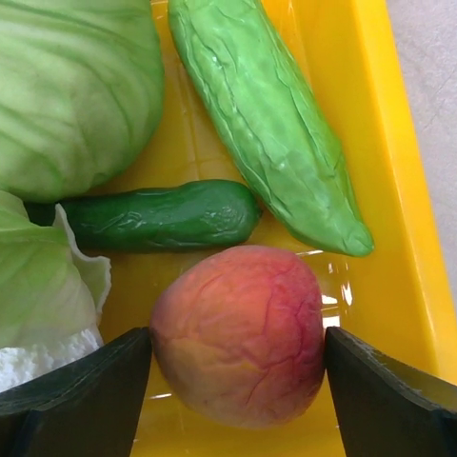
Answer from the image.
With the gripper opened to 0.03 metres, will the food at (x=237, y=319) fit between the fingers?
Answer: no
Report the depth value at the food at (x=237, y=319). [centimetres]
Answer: roughly 11.8 centimetres
